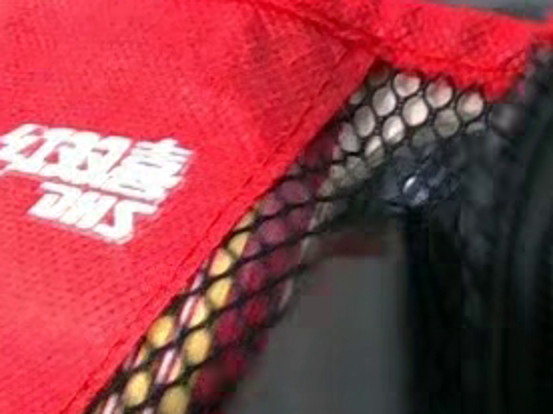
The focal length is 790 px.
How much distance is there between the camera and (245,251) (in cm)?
9.2

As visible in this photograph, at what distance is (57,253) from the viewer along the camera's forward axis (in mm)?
102

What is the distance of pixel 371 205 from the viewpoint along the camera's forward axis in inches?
3.60

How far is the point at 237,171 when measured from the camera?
0.10 metres

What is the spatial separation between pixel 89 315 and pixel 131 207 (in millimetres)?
14

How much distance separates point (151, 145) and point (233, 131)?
0.45 inches

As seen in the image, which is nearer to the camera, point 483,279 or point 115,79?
point 483,279

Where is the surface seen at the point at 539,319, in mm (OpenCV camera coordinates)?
(27, 12, 79)

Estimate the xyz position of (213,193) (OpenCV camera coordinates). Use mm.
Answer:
(-7, -2, 96)

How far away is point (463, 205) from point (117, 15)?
0.06 m

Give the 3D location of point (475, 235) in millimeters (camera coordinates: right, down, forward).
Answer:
(21, 3, 81)

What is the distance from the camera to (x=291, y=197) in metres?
0.09

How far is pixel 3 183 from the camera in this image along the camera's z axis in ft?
0.36

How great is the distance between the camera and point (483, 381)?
7.6 cm

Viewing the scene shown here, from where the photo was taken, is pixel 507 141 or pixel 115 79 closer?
pixel 507 141

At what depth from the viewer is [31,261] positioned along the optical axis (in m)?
0.10

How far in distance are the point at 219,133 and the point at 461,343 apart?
4.0 cm

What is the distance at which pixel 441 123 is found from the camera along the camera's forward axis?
90 millimetres
